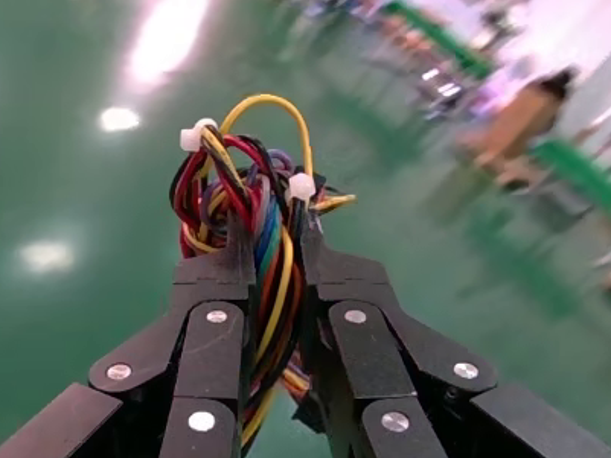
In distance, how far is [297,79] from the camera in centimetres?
450.1

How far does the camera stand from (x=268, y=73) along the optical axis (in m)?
4.264

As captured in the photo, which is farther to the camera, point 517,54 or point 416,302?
point 517,54

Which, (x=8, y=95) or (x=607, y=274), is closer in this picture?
(x=8, y=95)

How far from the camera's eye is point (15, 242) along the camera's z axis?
1833mm

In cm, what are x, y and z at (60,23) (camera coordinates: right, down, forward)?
(-115.6, -97.1, 301.0)

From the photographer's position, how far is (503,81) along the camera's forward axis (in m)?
6.160

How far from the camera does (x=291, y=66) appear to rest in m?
4.670

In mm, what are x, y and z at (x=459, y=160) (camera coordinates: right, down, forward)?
(1202, -546, 5459)

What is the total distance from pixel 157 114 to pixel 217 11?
1943mm

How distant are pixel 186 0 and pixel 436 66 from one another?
9.010 feet

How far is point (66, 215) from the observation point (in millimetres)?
2049

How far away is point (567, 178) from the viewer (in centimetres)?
551.7

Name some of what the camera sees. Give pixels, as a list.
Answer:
- wires [249, 181]

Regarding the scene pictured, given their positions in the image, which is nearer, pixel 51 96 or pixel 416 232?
pixel 51 96

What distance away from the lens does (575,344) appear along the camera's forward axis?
3.932 m

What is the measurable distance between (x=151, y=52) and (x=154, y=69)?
181 mm

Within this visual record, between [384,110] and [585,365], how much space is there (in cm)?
237.4
